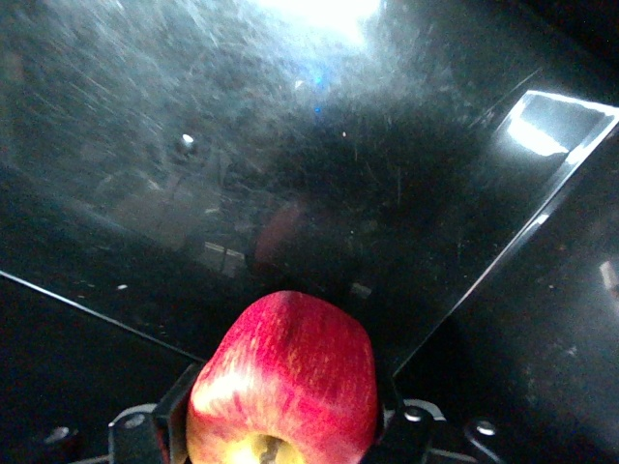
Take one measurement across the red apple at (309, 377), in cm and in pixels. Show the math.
Real span ≈ 6.1 cm
Endpoints: (197, 377), (375, 377)
Span in pixels = 375 - 197 = 178 px
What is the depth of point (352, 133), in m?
0.16
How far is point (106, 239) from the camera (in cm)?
18.7
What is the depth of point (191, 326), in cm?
20.8
